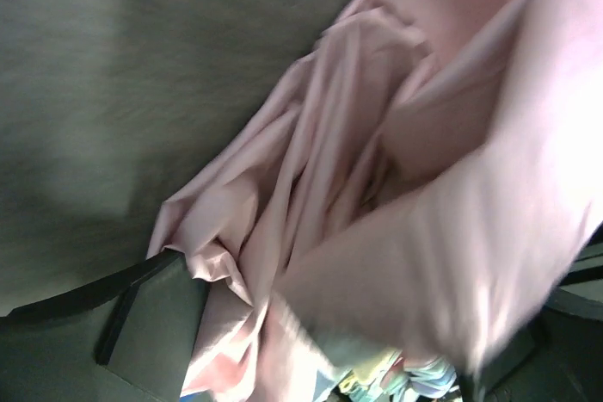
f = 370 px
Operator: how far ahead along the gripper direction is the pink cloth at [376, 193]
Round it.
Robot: 0.01 meters
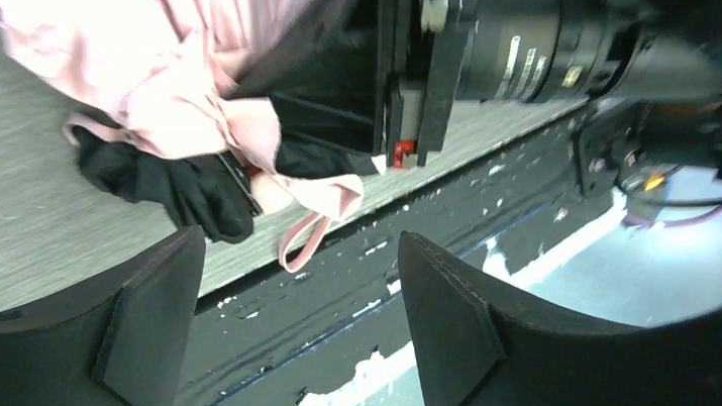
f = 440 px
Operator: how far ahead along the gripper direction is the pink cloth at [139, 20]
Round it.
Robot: 0.09 meters
